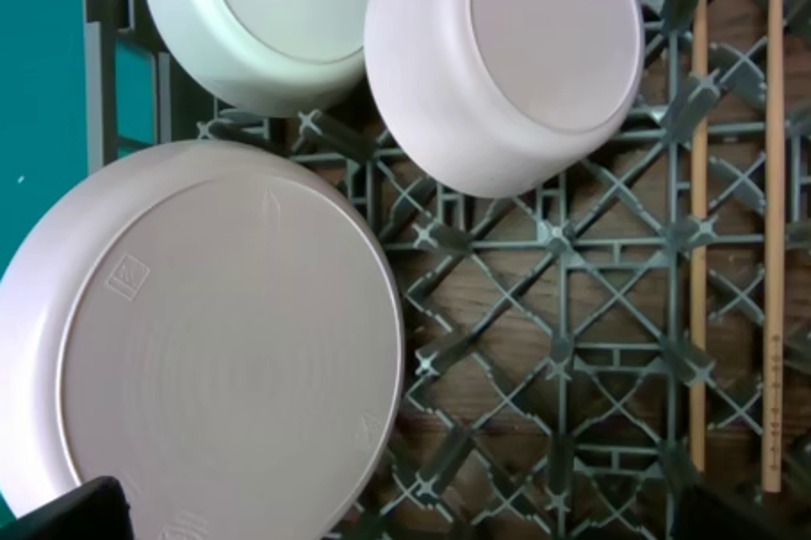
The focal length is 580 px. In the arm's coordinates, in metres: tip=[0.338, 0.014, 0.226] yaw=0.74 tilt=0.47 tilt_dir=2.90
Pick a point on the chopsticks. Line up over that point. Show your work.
Chopsticks: pixel (769, 248)
Where the gripper would land: (520, 345)
Error right in the image ≈ 0.113 m
Error up in the image ≈ 0.051 m
Image right, in the arm's axes = (cos(yaw), sin(yaw)) = (cos(0.74), sin(0.74)) = (0.738, 0.674)
Image up, in the arm's axes = (-sin(yaw), cos(yaw)) = (-0.674, 0.738)
Move = error right * image right + error up * image up = 0.113 * (0.738, 0.674) + 0.051 * (-0.674, 0.738) = (0.049, 0.114) m
Target = tip + move = (0.338, 0.014) + (0.049, 0.114) = (0.387, 0.128) m
Distance to move = sqrt(0.049^2 + 0.114^2) = 0.124 m
Already lined up (within 0.02 m)? 0.124 >= 0.02, so no
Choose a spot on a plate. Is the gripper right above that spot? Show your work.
Plate: pixel (212, 355)
Where the gripper would land: (520, 345)
Error right in the image ≈ -0.102 m
Error up in the image ≈ 0.007 m
Image right, in the arm's axes = (cos(yaw), sin(yaw)) = (cos(0.74), sin(0.74)) = (0.738, 0.674)
Image up, in the arm's axes = (-sin(yaw), cos(yaw)) = (-0.674, 0.738)
Move = error right * image right + error up * image up = -0.102 * (0.738, 0.674) + 0.007 * (-0.674, 0.738) = (-0.080, -0.064) m
Target = tip + move = (0.338, 0.014) + (-0.080, -0.064) = (0.258, -0.050) m
Distance to move = sqrt((-0.080)^2 + (-0.064)^2) = 0.102 m
Lined up (within 0.02 m)? 0.102 >= 0.02, so no
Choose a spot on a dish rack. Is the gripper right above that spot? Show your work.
Dish rack: pixel (551, 337)
Where the gripper would land: (520, 345)
Error right in the image ≈ 0.017 m
Error up in the image ≈ 0.005 m
Image right, in the arm's axes = (cos(yaw), sin(yaw)) = (cos(0.74), sin(0.74)) = (0.738, 0.674)
Image up, in the arm's axes = (-sin(yaw), cos(yaw)) = (-0.674, 0.738)
Move = error right * image right + error up * image up = 0.017 * (0.738, 0.674) + 0.005 * (-0.674, 0.738) = (0.009, 0.015) m
Target = tip + move = (0.338, 0.014) + (0.009, 0.015) = (0.347, 0.029) m
Distance to move = sqrt(0.009^2 + 0.015^2) = 0.017 m
Lined up (within 0.02 m)? 0.017 < 0.02, so yes
